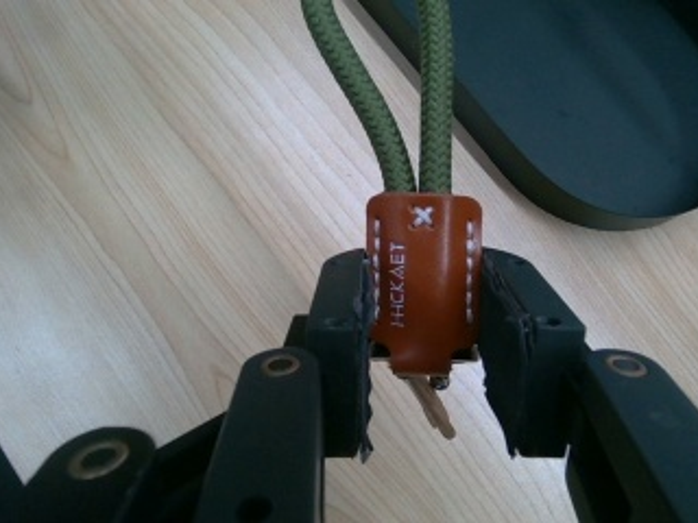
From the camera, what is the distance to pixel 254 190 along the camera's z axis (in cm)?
25.8

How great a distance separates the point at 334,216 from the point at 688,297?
195mm

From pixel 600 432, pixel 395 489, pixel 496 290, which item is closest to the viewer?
pixel 600 432

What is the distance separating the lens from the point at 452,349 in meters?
0.094

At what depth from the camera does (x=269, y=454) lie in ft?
0.179

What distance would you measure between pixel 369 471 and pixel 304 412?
189 mm

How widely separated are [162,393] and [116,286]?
60 mm

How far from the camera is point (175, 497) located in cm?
6.2

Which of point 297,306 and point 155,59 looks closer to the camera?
point 297,306

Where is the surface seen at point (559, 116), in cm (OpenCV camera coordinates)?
(11.9, -8.2, 26.0)

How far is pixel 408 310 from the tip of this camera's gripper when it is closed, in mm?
19

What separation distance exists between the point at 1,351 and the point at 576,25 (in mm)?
360

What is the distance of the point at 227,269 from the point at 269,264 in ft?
0.070

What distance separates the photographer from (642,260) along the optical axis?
0.246 metres

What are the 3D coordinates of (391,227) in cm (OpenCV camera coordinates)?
(0.9, -0.7, 9.4)

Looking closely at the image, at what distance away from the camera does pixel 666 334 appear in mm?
238

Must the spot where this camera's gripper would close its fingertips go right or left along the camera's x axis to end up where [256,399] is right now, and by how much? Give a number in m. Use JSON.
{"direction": "left", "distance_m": 0.029}

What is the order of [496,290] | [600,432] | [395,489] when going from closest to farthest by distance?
[600,432] → [496,290] → [395,489]

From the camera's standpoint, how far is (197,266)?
0.825 feet

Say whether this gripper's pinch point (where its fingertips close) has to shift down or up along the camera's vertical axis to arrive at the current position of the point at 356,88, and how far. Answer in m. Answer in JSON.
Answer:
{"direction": "up", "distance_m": 0.042}

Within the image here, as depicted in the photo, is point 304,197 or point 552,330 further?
point 304,197

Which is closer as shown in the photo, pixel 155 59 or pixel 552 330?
pixel 552 330

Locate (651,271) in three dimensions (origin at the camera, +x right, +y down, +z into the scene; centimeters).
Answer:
(16.4, 0.5, 24.5)

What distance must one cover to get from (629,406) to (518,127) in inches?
9.03

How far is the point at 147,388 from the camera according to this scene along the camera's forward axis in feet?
0.790

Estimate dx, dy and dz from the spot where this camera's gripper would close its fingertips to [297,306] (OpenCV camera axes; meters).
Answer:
(-0.043, 0.017, 0.135)

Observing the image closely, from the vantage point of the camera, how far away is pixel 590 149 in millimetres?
256
